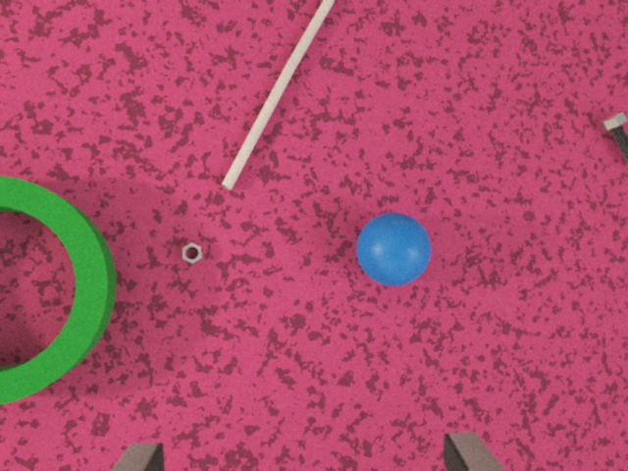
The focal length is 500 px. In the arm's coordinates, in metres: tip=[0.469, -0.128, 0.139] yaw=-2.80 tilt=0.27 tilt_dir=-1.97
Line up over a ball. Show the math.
Ball: pixel (393, 249)
Spot straight below the gripper: (260, 375)
Offset right in the image ≈ 0.064 m
Offset up in the image ≈ 0.065 m
Image right, in the arm's axes = (cos(yaw), sin(yaw)) = (cos(-2.80), sin(-2.80)) = (-0.942, -0.335)
Image up, in the arm's axes = (-sin(yaw), cos(yaw)) = (0.335, -0.942)
Move = offset right × image right + offset up × image up = 0.064 × (-0.942, -0.335) + 0.065 × (0.335, -0.942) = (-0.039, -0.083) m
Goal = tip + move = (0.469, -0.128) + (-0.039, -0.083) = (0.430, -0.211) m
Distance to move = √((-0.039)² + (-0.083)²) = 0.092 m
Lined up before the move (within 0.02 m)? 0.092 ≥ 0.02, so no
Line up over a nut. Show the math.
Nut: pixel (186, 247)
Spot straight below the gripper: (260, 375)
Offset right in the image ≈ -0.038 m
Offset up in the image ≈ 0.069 m
Image right, in the arm's axes = (cos(yaw), sin(yaw)) = (cos(-2.80), sin(-2.80)) = (-0.942, -0.335)
Image up, in the arm's axes = (-sin(yaw), cos(yaw)) = (0.335, -0.942)
Move = offset right × image right + offset up × image up = -0.038 × (-0.942, -0.335) + 0.069 × (0.335, -0.942) = (0.059, -0.052) m
Goal = tip + move = (0.469, -0.128) + (0.059, -0.052) = (0.528, -0.180) m
Distance to move = √(0.059² + (-0.052)²) = 0.079 m
Lined up before the move (within 0.02 m)? 0.079 ≥ 0.02, so no
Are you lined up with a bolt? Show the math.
Bolt: pixel (617, 131)
Spot straight below the gripper: (260, 375)
Offset right in the image ≈ 0.233 m
Offset up in the image ≈ 0.142 m
Image right, in the arm's axes = (cos(yaw), sin(yaw)) = (cos(-2.80), sin(-2.80)) = (-0.942, -0.335)
Image up, in the arm's axes = (-sin(yaw), cos(yaw)) = (0.335, -0.942)
Move = offset right × image right + offset up × image up = 0.233 × (-0.942, -0.335) + 0.142 × (0.335, -0.942) = (-0.172, -0.212) m
Goal = tip + move = (0.469, -0.128) + (-0.172, -0.212) = (0.297, -0.340) m
Distance to move = √((-0.172)² + (-0.212)²) = 0.273 m
Lined up (within 0.02 m)? 0.273 ≥ 0.02, so no
